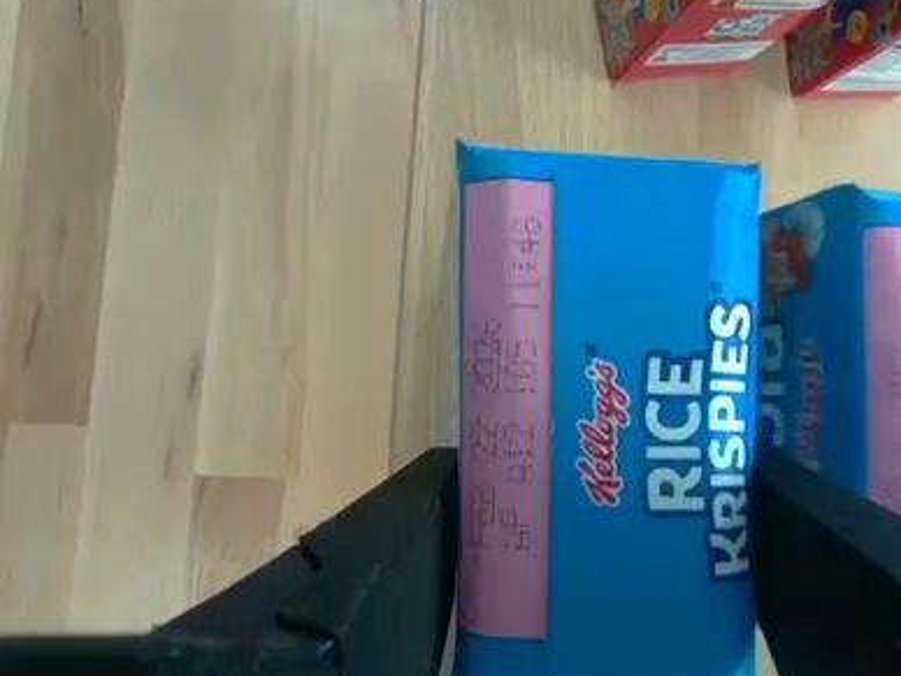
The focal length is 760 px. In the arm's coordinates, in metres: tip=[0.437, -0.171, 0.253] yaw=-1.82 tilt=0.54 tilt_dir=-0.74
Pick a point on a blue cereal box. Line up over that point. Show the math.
Blue cereal box: pixel (607, 430)
Where the gripper would land: (608, 474)
Gap right in the image ≈ -0.007 m
Gap up in the image ≈ 0.007 m
Image right, in the arm's axes = (cos(yaw), sin(yaw)) = (cos(-1.82), sin(-1.82)) = (-0.247, -0.969)
Image up, in the arm's axes = (-sin(yaw), cos(yaw)) = (0.969, -0.247)
Move = gap right × image right + gap up × image up = -0.007 × (-0.247, -0.969) + 0.007 × (0.969, -0.247) = (0.009, 0.005) m
New position = tip + move = (0.437, -0.171) + (0.009, 0.005) = (0.446, -0.166) m
Length of the move = √(0.009² + 0.005²) = 0.010 m
Lined up already (within 0.02 m)? 0.010 < 0.02, so yes
